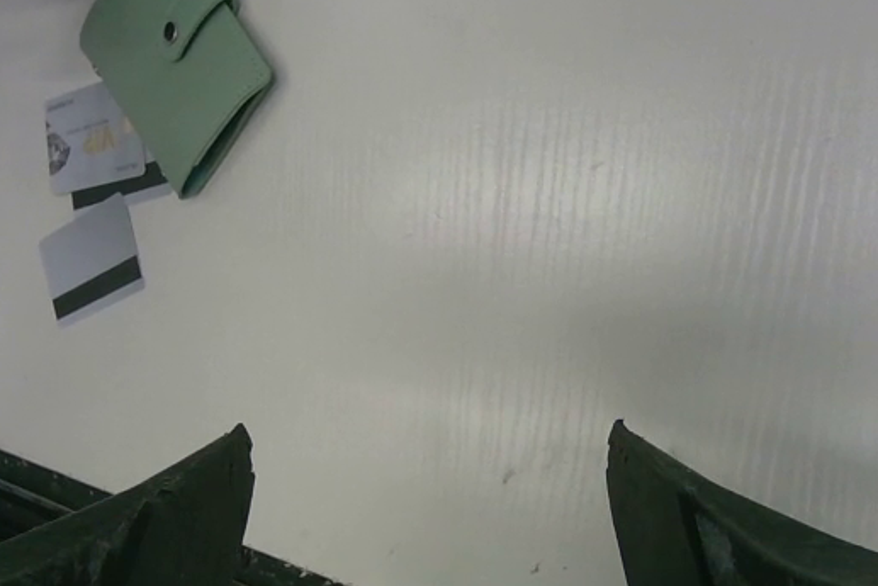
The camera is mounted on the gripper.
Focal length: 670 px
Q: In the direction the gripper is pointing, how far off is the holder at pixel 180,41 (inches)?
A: 9.0
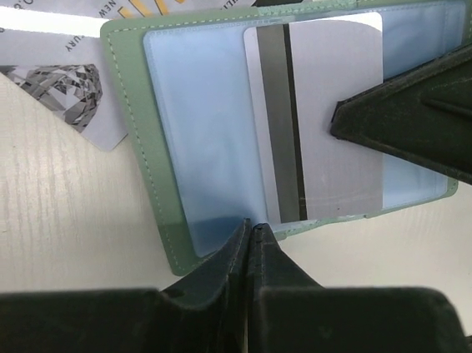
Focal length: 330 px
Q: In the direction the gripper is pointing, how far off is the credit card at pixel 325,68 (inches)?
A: 1.7
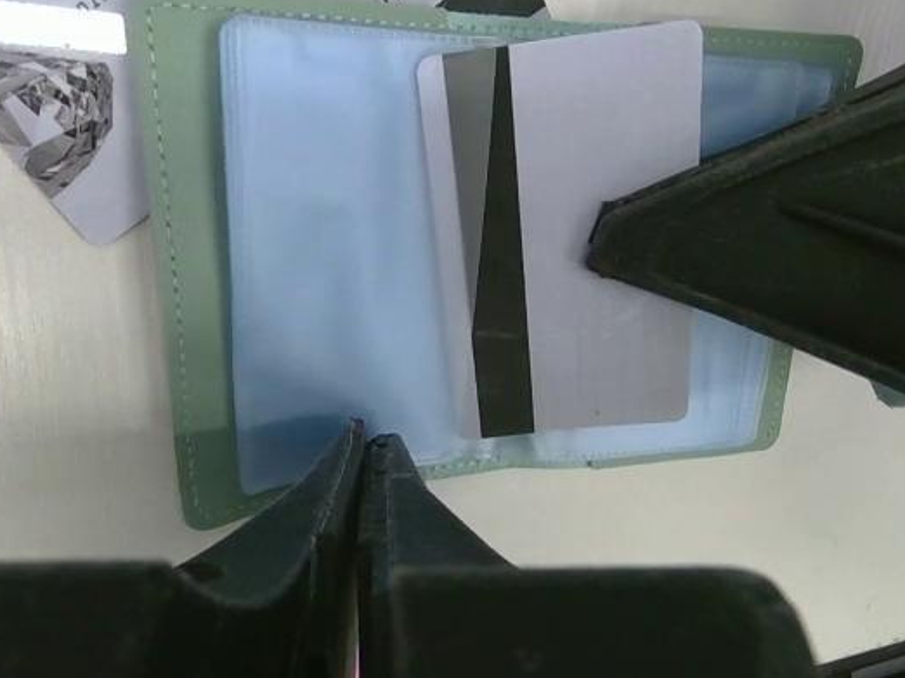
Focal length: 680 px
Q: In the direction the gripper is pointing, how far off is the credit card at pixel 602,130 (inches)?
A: 1.7
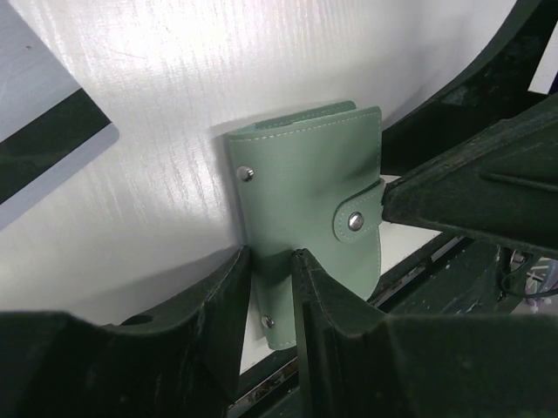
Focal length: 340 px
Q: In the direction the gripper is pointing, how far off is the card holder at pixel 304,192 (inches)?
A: 0.6
